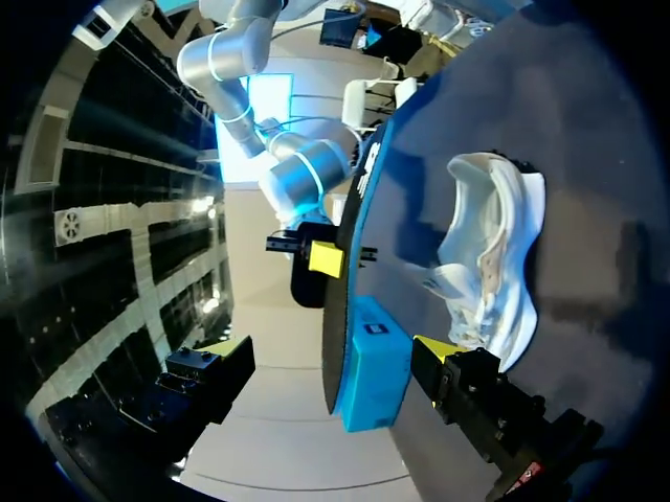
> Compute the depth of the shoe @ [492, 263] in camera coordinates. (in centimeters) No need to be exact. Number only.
16
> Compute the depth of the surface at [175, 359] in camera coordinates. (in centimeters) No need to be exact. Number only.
6
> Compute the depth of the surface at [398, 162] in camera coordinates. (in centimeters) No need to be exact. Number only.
59
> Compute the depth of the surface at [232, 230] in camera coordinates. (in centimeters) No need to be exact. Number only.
236
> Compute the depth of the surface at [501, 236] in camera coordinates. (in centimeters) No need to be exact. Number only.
16
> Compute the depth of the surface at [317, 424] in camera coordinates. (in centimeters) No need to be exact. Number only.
155
